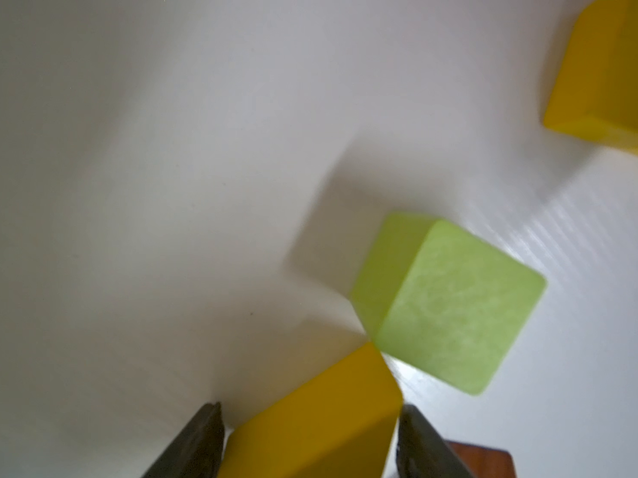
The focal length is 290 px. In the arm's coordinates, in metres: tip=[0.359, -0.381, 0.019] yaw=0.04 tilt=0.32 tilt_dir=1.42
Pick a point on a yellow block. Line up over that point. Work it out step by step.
Yellow block: at (636, 99)
Going straight down, the gripper lands at: (310, 415)
Gap right in the picture ≈ 0.073 m
Gap up in the picture ≈ 0.087 m
Picture right, in the arm's axes = (cos(yaw), sin(yaw)) = (cos(0.04), sin(0.04)) = (0.999, 0.040)
Picture up, in the arm's axes = (-sin(yaw), cos(yaw)) = (-0.040, 0.999)
Move = gap right × picture right + gap up × picture up = 0.073 × (0.999, 0.040) + 0.087 × (-0.040, 0.999) = (0.069, 0.090) m
Goal = tip + move = (0.359, -0.381) + (0.069, 0.090) = (0.428, -0.291) m
Distance to move = √(0.069² + 0.090²) = 0.113 m
Already lined up (within 0.02 m)? 0.113 ≥ 0.02, so no
